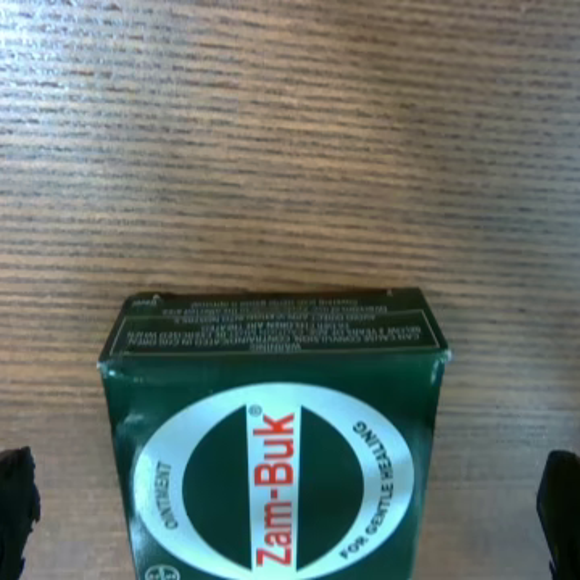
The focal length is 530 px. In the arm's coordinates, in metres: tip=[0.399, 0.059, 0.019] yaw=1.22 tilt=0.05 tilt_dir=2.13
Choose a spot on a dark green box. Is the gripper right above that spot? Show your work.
Dark green box: pixel (274, 387)
Going straight down, the gripper lands at: (286, 455)
Error right in the image ≈ -0.001 m
Error up in the image ≈ 0.015 m
Image right, in the arm's axes = (cos(yaw), sin(yaw)) = (cos(1.22), sin(1.22)) = (0.344, 0.939)
Image up, in the arm's axes = (-sin(yaw), cos(yaw)) = (-0.939, 0.344)
Move = error right * image right + error up * image up = -0.001 * (0.344, 0.939) + 0.015 * (-0.939, 0.344) = (-0.014, 0.004) m
Target = tip + move = (0.399, 0.059) + (-0.014, 0.004) = (0.385, 0.063) m
Distance to move = sqrt((-0.014)^2 + 0.004^2) = 0.015 m
Lined up (within 0.02 m)? 0.015 < 0.02, so yes
